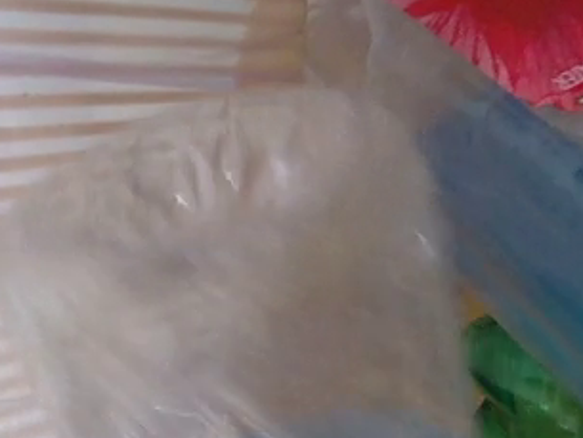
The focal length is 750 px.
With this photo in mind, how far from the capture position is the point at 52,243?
14.5 centimetres

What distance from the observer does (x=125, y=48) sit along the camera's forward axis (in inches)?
5.71

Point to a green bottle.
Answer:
(549,431)

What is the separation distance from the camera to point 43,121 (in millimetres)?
140

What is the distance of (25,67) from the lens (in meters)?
0.134

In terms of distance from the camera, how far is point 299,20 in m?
0.162

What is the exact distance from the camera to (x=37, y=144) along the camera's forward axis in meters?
0.141
